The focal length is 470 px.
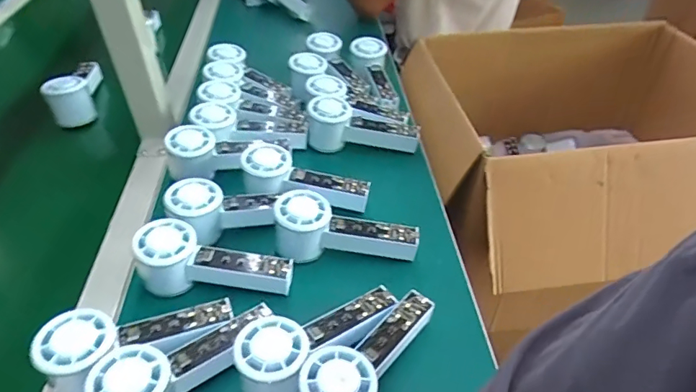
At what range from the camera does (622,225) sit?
24.99 inches

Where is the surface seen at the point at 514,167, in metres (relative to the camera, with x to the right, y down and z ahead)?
(0.215, -0.037, 0.606)

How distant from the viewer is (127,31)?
55.1cm

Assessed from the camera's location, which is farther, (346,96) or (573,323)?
(346,96)

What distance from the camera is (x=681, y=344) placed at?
18.1 centimetres

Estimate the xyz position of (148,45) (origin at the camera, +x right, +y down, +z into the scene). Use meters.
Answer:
(-0.245, -0.184, 0.577)

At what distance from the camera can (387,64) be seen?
76.4 centimetres

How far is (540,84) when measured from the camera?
44.87 inches

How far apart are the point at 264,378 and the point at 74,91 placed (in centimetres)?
53.9

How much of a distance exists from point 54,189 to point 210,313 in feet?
1.631

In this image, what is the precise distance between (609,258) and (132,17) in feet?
2.224

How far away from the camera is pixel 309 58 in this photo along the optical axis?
721mm

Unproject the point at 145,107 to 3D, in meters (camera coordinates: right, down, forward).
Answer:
(-0.266, -0.117, 0.618)

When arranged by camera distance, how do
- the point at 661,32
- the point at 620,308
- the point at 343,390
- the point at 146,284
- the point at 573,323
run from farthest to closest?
the point at 661,32, the point at 146,284, the point at 343,390, the point at 573,323, the point at 620,308

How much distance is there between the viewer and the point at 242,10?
1.034 m

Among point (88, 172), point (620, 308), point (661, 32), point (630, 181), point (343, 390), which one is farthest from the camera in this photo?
point (661, 32)

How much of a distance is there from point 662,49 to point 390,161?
799mm

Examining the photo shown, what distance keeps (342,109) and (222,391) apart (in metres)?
0.373

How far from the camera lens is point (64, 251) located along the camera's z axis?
820mm

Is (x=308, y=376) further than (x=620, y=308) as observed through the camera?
Yes

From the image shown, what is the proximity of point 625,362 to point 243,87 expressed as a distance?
60.3 cm

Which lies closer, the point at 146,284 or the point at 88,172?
the point at 146,284

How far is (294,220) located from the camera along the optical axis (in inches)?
18.58
